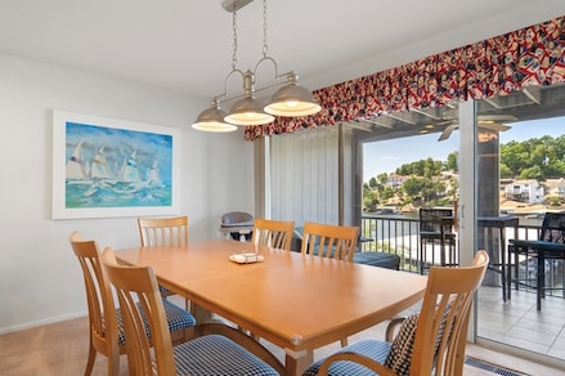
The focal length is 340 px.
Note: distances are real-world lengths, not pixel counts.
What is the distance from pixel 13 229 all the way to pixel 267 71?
108 inches

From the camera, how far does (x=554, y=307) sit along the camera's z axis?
2.94 meters

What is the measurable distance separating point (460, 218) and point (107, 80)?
11.7 ft

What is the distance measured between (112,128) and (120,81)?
0.52 m

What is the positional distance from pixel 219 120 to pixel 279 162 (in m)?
2.25

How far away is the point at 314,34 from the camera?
2.67 m

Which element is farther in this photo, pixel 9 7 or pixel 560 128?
pixel 560 128

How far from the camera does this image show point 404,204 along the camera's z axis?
3.66 meters

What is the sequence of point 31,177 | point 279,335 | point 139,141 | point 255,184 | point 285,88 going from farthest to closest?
1. point 255,184
2. point 139,141
3. point 31,177
4. point 285,88
5. point 279,335

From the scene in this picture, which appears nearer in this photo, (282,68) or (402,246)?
(282,68)

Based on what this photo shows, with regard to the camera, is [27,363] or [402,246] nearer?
[27,363]

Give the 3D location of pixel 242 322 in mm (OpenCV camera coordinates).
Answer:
(-146, 481, 1215)

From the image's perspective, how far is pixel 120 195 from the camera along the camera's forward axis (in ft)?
11.6

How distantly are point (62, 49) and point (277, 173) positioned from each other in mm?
2649

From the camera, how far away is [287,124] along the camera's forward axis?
4.06 meters

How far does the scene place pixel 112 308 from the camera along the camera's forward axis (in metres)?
1.62

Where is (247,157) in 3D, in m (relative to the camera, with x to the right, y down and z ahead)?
(-0.50, -0.42, 4.78)

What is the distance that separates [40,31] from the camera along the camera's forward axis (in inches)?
98.3

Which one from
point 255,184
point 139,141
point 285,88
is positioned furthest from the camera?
point 255,184

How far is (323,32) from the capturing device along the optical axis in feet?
8.73

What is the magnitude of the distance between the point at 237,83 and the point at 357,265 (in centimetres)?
263

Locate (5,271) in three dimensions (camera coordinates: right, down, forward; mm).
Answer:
(-2403, 720, 2856)

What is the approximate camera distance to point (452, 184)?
10.1ft
